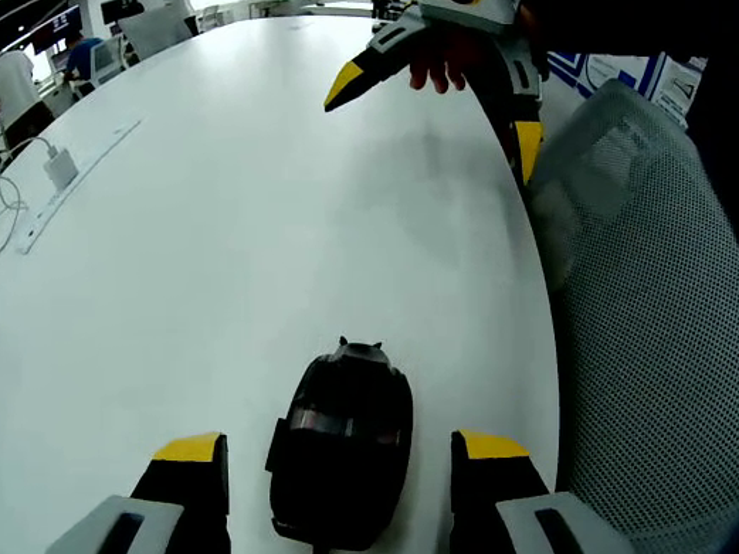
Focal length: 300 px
Ranking the spot at pixel (x=247, y=381) and the spot at pixel (x=176, y=258) by depth, the farther comes out as the spot at pixel (x=176, y=258).
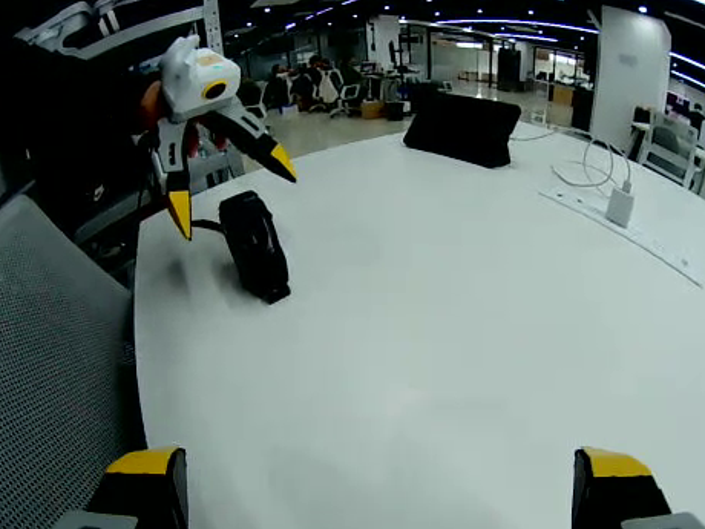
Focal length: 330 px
Ranking the spot at pixel (x=383, y=138) and the spot at pixel (x=532, y=296) by depth, the farther comes out as the spot at pixel (x=383, y=138).
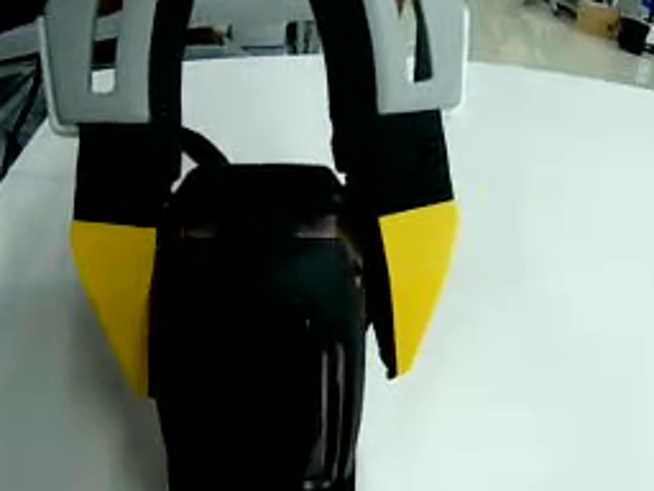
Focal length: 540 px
Ranking the spot at pixel (x=31, y=195) and the spot at pixel (x=514, y=54) by depth, the farther comes out as the spot at pixel (x=514, y=54).
